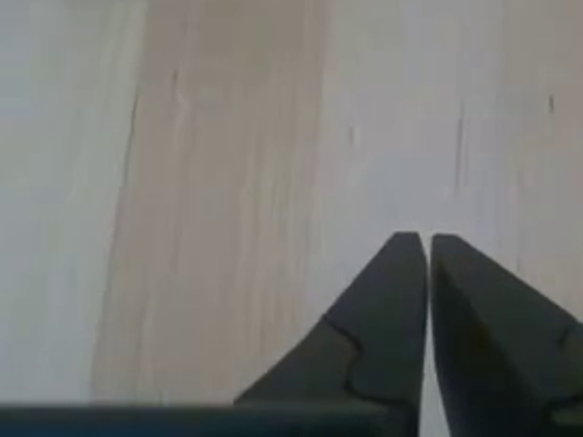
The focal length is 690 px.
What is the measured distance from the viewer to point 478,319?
75mm

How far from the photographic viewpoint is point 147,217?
16.9 centimetres

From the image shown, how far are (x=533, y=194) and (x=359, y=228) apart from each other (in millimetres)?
44

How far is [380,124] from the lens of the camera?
0.170 m

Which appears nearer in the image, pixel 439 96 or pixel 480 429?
pixel 480 429

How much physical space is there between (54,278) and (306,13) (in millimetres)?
90

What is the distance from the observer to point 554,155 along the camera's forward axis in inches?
6.51

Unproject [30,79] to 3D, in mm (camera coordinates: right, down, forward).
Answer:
(-65, -35, 178)

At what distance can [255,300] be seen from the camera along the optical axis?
0.163 m

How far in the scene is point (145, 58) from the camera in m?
0.178

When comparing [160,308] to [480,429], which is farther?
[160,308]

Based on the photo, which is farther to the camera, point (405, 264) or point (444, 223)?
point (444, 223)

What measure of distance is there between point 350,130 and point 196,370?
0.067 meters

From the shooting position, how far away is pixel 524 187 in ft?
0.539

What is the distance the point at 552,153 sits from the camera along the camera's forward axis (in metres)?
0.166

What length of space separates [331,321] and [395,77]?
0.112 m

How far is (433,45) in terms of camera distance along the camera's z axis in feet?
0.570

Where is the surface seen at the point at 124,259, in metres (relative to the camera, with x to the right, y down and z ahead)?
(-0.038, 0.009, 0.167)

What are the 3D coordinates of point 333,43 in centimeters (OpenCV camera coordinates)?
(1.1, -4.6, 17.6)

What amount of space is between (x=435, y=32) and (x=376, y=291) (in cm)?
11.3
